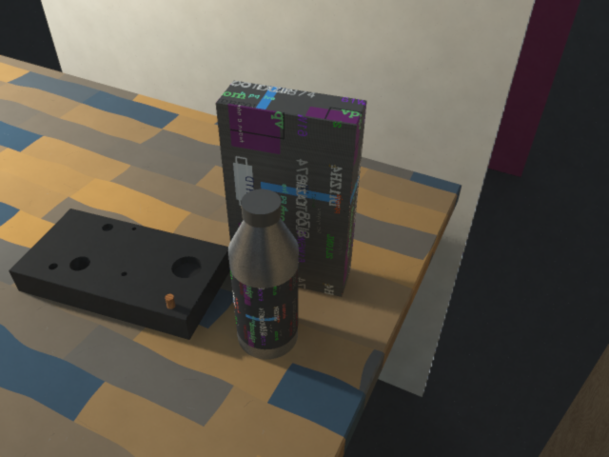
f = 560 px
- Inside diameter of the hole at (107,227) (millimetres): 12 mm
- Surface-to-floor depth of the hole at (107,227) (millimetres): 6 mm
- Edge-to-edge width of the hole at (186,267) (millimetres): 30 mm
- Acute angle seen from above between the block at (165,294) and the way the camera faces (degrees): 73°
